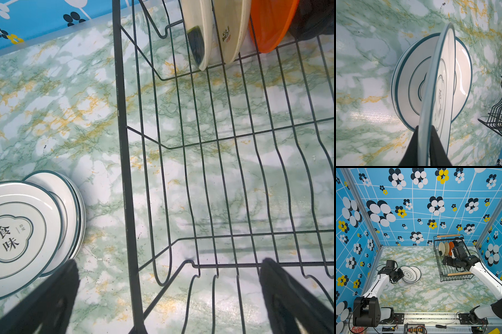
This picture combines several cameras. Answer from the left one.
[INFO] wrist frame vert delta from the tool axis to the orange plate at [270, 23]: 13.3 cm up
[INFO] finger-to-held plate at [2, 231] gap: 40.4 cm
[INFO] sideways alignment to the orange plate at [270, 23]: 13.7 cm to the right
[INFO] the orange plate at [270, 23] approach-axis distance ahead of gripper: 23.5 cm
